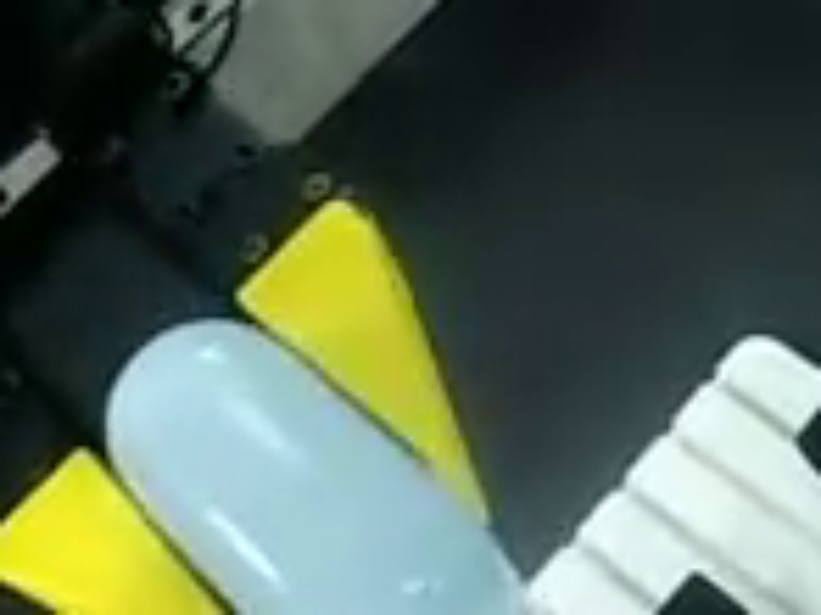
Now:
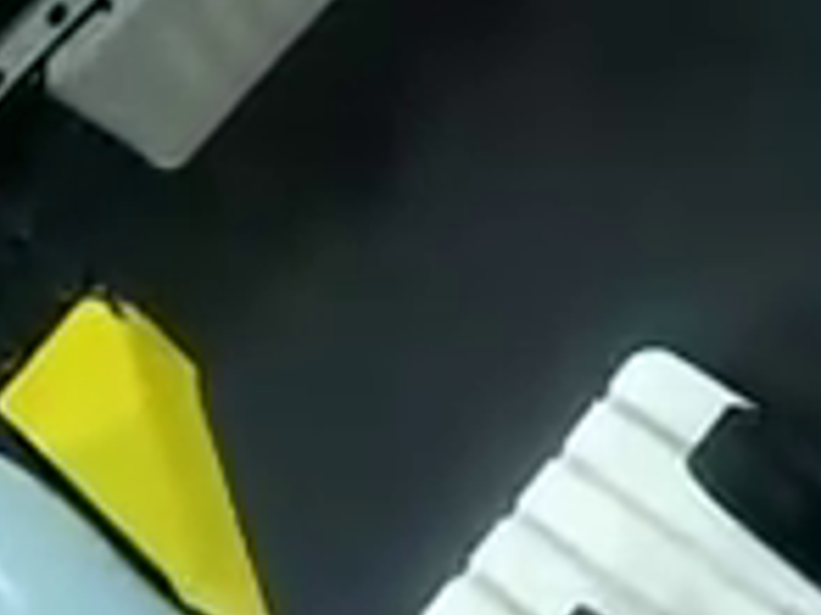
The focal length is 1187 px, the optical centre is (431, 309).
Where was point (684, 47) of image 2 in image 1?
[786, 56]
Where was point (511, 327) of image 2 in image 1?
[618, 312]
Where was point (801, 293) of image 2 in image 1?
out of view
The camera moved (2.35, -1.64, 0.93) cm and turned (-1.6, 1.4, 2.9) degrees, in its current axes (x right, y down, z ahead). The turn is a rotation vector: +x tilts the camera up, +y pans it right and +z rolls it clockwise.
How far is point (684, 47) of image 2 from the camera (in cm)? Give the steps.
Match in image 1: (786, 56)
Lens distortion: too large to triangulate
Estimated depth ≈ 36.7 cm
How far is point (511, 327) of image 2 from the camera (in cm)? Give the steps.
Match in image 1: (618, 312)
Lens distortion: small
Without the rotation = (618, 312) rotated by (1.6, -1.4, -2.9) degrees = (588, 270)
Shift in x = 588 - 511 = 77 px
Pixels from centre = 588 - 431 = 157 px
Depth = (focal length · move right - pixels from centre · move ahead) / shift = (1187 · 2.35 - 157 · 0.93) / 77 = (2789.45 - 146.01) / 77 = 2643.44 / 77 = 34.3 cm
